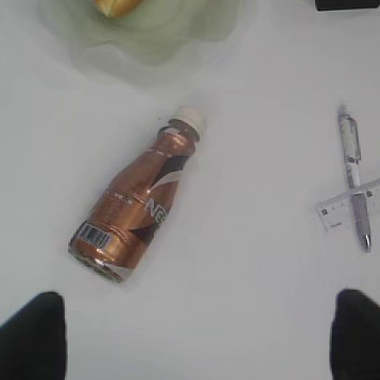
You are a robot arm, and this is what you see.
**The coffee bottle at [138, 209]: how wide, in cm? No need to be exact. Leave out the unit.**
5

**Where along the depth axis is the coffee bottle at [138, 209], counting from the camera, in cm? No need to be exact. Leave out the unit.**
42

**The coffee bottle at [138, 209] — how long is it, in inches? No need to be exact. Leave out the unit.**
6

